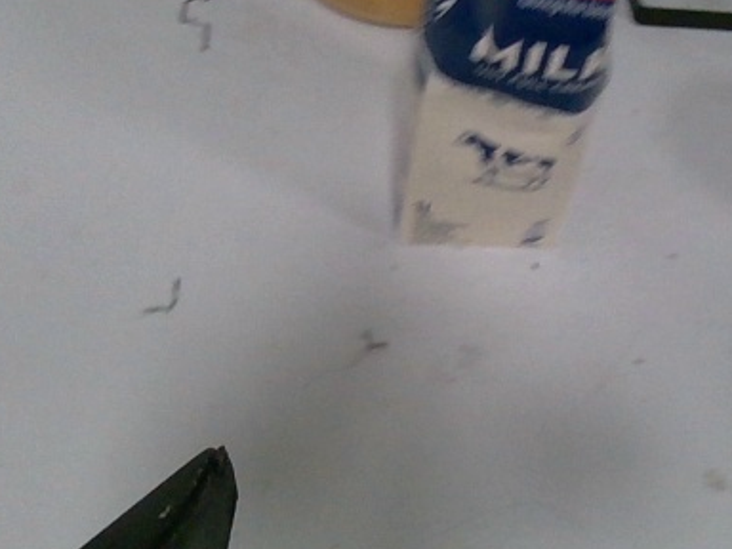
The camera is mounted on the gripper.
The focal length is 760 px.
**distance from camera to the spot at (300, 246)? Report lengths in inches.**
13.8

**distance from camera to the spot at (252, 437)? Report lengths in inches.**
11.8

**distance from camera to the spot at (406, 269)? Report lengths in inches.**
13.6

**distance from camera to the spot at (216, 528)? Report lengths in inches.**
3.8

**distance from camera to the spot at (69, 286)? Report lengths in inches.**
13.1

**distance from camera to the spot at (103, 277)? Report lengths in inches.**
13.2

